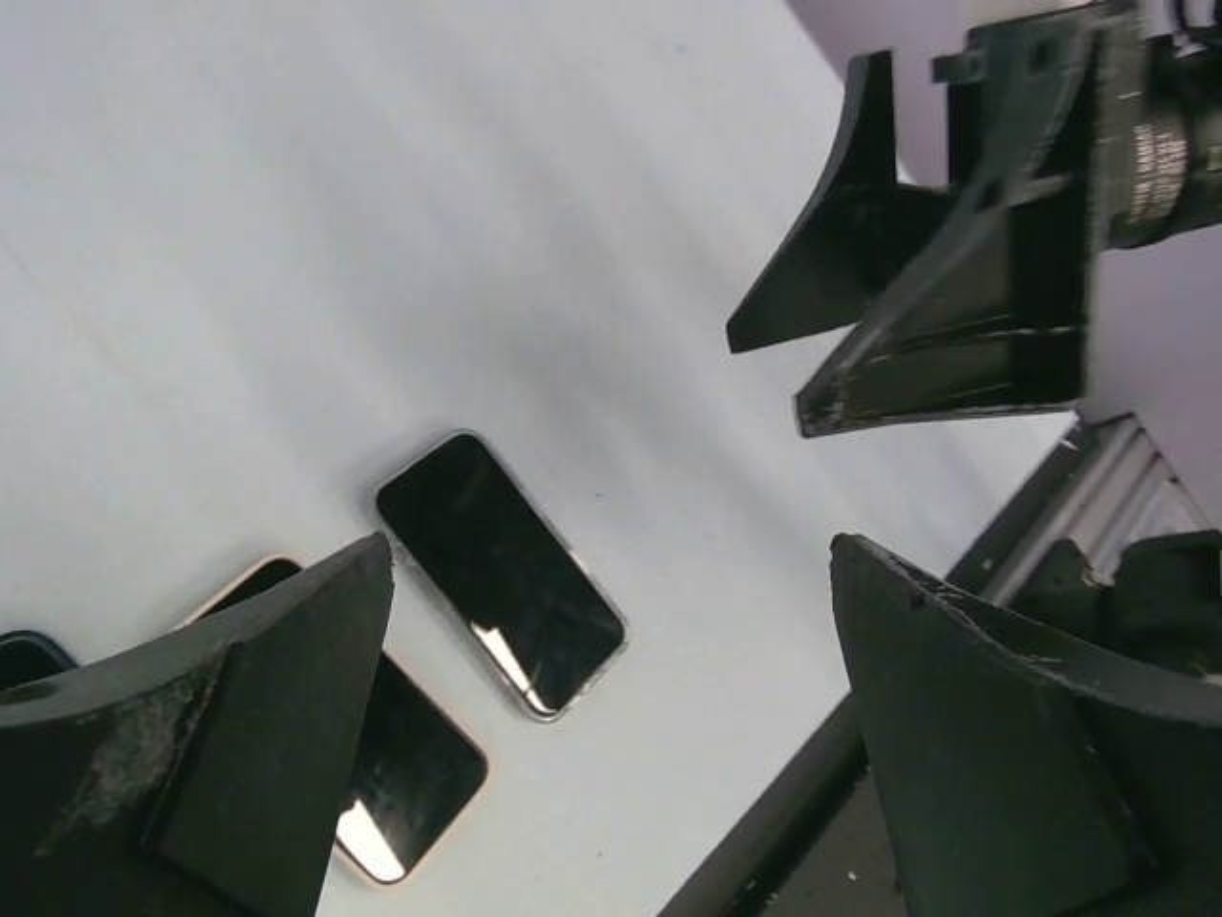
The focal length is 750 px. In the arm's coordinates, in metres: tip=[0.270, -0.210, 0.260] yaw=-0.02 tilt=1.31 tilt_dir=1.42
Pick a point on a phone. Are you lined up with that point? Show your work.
Phone: at (468, 526)
Going straight down, the gripper lands at: (397, 684)
Gap right in the image ≈ 0.028 m
Gap up in the image ≈ 0.084 m
Image right, in the arm's axes = (cos(yaw), sin(yaw)) = (cos(-0.02), sin(-0.02)) = (1.000, -0.020)
Image up, in the arm's axes = (-sin(yaw), cos(yaw)) = (0.020, 1.000)
Move = gap right × image right + gap up × image up = 0.028 × (1.000, -0.020) + 0.084 × (0.020, 1.000) = (0.030, 0.083) m
New position = tip + move = (0.270, -0.210) + (0.030, 0.083) = (0.300, -0.127) m
Length of the move = √(0.030² + 0.083²) = 0.088 m
Lined up (within 0.02 m)? 0.088 ≥ 0.02, so no
